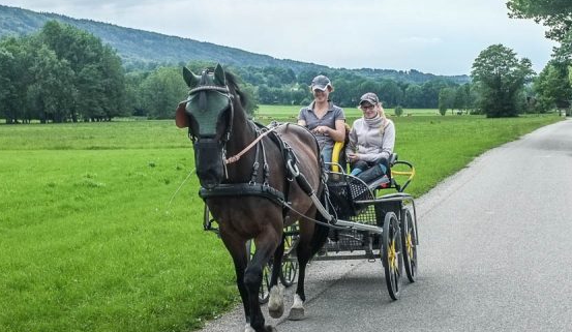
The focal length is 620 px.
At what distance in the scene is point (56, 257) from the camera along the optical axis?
9.55 m

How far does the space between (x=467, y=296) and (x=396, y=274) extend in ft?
2.64

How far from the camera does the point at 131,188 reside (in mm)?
17187

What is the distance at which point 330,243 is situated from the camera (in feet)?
24.3

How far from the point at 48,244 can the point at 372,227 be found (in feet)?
19.2

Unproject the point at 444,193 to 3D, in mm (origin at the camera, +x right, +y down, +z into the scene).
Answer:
(3838, 681, 14752)

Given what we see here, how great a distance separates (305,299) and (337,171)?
1.54 meters

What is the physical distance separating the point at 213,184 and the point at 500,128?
166ft

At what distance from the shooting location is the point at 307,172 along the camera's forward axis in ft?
20.7

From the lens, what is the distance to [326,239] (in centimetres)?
687

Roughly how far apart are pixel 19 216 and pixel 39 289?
611 cm

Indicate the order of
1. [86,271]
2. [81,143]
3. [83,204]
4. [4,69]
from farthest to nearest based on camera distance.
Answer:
[4,69], [81,143], [83,204], [86,271]

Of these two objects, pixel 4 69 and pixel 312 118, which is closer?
pixel 312 118

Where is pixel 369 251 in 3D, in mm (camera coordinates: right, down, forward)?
(990, 1002, 7255)

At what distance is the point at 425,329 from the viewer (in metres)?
5.73

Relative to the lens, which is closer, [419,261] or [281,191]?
[281,191]

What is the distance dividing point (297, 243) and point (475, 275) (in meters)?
2.33

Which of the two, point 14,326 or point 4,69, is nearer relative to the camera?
point 14,326

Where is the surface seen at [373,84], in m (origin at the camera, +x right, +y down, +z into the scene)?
(4.14, -3.83, 28.71)

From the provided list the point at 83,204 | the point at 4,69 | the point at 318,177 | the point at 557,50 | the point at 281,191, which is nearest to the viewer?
the point at 281,191

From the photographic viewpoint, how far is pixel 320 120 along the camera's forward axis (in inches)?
304

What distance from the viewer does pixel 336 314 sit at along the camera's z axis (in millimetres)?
6319

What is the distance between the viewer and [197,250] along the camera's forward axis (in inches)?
371
